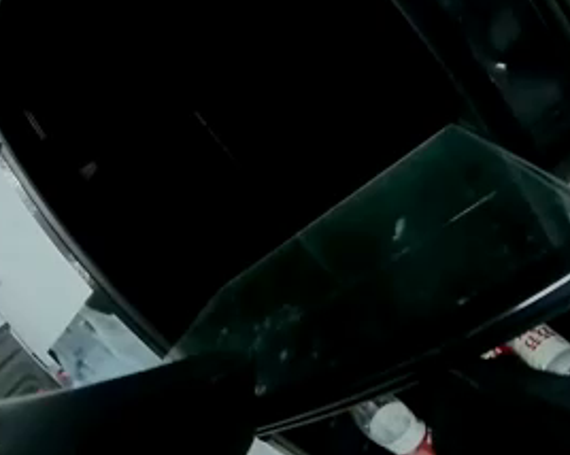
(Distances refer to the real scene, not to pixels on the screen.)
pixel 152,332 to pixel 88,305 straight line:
48.6 centimeters
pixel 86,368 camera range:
81.3 centimeters
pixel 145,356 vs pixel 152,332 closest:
Pixel 152,332
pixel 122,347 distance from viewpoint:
69.0 centimeters
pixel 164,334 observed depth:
29.3 centimeters
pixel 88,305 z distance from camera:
66.2 centimeters
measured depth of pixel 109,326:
66.9 centimeters
